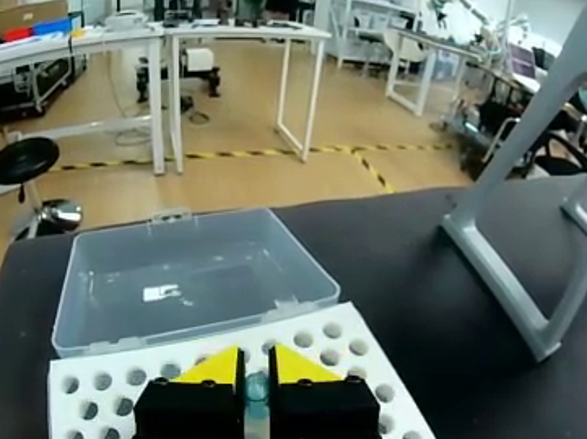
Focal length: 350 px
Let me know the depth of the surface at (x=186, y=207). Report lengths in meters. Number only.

1.502

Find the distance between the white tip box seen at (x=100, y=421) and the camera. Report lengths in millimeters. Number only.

86

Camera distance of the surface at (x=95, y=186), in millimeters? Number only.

1531

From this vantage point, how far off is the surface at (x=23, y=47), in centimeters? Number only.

96.0

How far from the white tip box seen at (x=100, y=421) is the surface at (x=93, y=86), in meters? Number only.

3.453

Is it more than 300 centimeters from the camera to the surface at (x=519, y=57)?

No.

